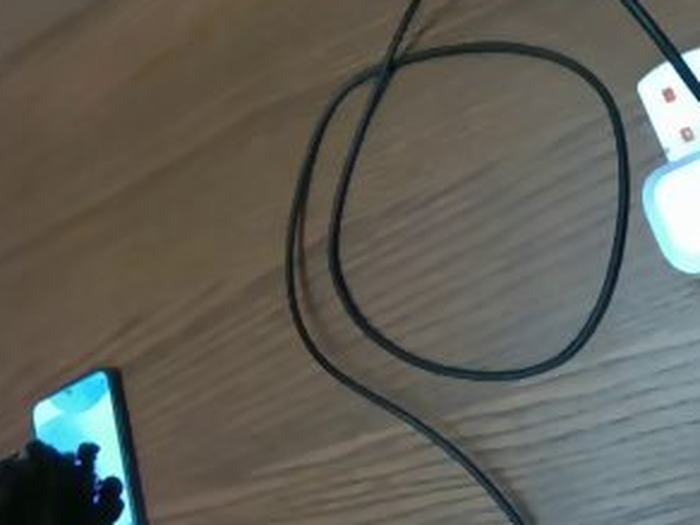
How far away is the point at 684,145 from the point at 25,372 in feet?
1.567

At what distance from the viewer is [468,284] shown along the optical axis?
42.3 cm

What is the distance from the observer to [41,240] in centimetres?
61.4

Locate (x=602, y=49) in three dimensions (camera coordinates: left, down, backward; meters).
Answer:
(-0.137, -0.115, -0.399)

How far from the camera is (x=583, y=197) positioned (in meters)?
0.394

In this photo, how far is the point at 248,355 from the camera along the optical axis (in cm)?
49.5

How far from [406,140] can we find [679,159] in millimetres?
177

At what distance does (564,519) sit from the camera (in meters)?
0.376

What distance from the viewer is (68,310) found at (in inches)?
23.07

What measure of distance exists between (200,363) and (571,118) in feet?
0.903

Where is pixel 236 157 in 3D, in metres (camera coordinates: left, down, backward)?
(0.072, -0.070, -0.527)

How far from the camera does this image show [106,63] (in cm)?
61.0

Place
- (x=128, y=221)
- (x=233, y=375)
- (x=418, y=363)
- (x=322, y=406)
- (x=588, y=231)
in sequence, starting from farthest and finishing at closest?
(x=128, y=221), (x=233, y=375), (x=322, y=406), (x=418, y=363), (x=588, y=231)

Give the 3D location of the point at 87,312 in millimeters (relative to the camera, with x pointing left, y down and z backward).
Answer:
(177, 33, -575)

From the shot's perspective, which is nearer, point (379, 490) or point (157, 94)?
point (379, 490)

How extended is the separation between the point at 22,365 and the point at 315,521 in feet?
0.880

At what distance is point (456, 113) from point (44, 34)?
383 mm

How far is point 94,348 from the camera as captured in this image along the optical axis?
0.566 meters

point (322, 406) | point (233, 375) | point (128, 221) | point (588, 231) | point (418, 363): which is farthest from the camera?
point (128, 221)

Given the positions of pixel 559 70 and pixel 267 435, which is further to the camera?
pixel 267 435

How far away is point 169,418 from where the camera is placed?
1.709 ft

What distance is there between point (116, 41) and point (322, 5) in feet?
0.611

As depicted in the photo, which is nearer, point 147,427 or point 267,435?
point 267,435
